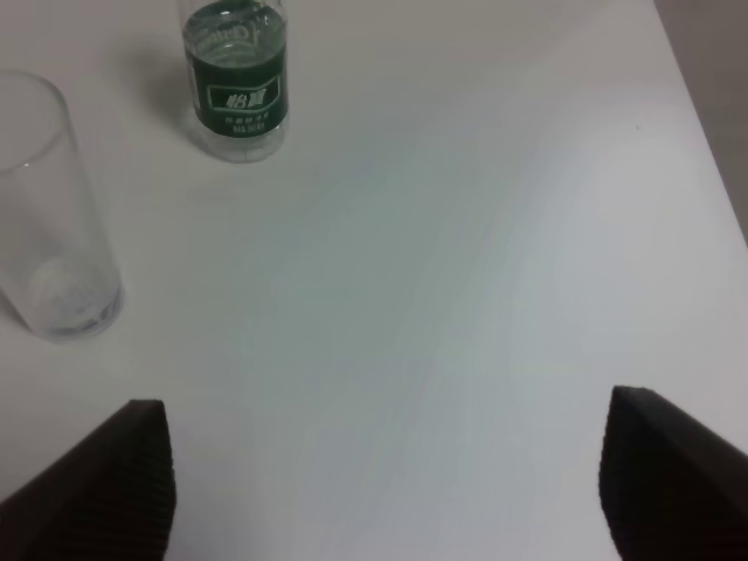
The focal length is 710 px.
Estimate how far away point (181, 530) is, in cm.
32.3
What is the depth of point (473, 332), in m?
0.396
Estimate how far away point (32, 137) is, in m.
0.332
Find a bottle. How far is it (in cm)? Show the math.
Location: (235, 37)
Opposite edges: (190, 81), (285, 79)
Size in pixels = √((285 − 190)² + (81 − 79)²) = 95 px
Actual size ≈ 5.4 cm
Depth = focal length × actual size ÷ size in pixels = 710 × 5.4 ÷ 95 = 40.4 cm
